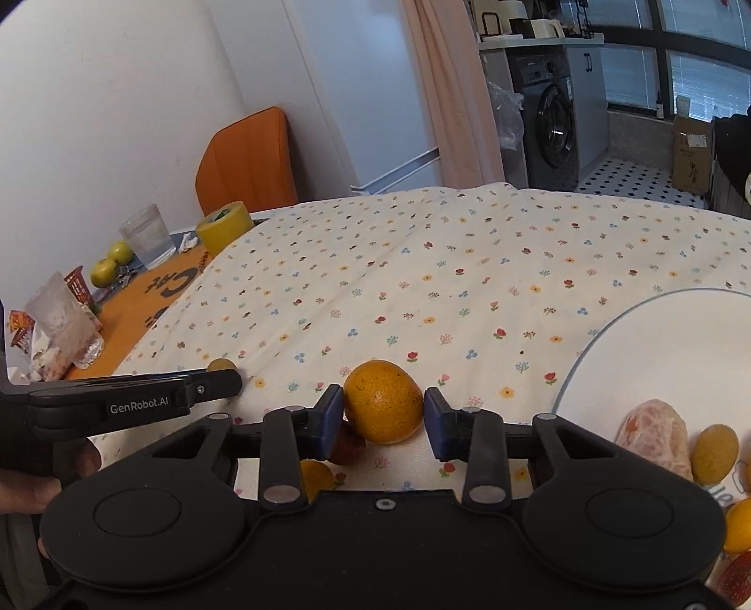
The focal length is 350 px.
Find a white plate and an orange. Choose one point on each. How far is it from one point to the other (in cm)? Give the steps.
White plate: pixel (679, 348), depth ≈ 13.4 cm
Orange: pixel (381, 397), depth ≈ 14.4 cm
Gap across the image ≈ 15.5 cm
Depth gap = 14.4 − 13.4 = 1.0 cm
Straight-line distance = √(gap across the image² + depth gap²) = √(15.5² + 1.0²) = 15.5 cm
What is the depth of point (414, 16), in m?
0.752
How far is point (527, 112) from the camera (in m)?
1.226
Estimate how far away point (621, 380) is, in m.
0.135
